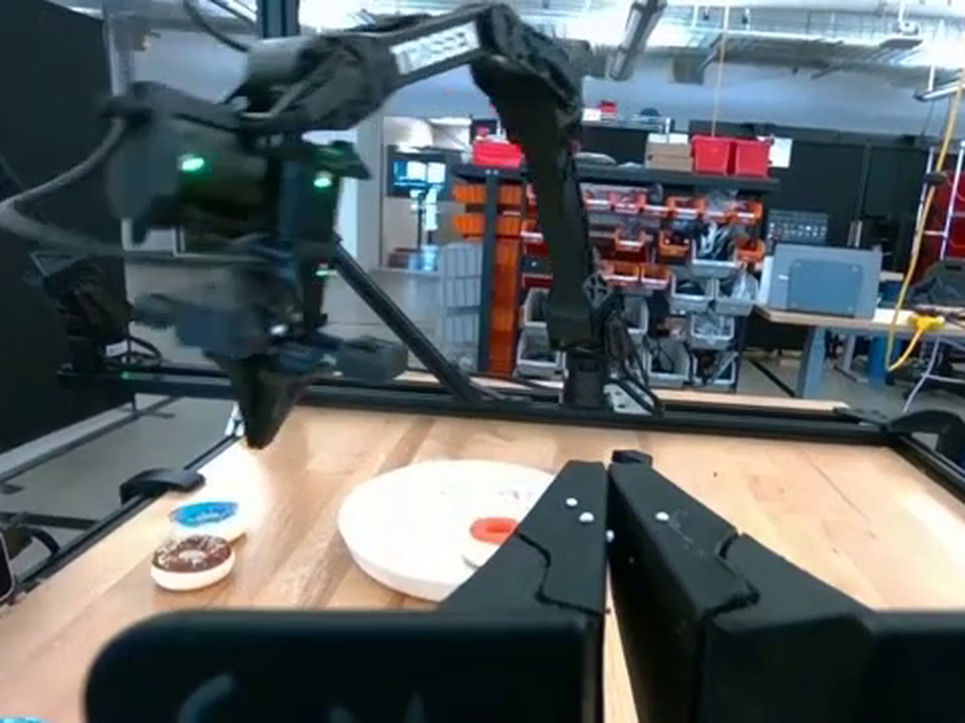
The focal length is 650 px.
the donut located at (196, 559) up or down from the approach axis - down
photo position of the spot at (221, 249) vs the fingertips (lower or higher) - higher
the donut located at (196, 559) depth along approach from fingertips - 25.3 centimeters
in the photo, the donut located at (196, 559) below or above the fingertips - below
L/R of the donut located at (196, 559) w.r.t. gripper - left
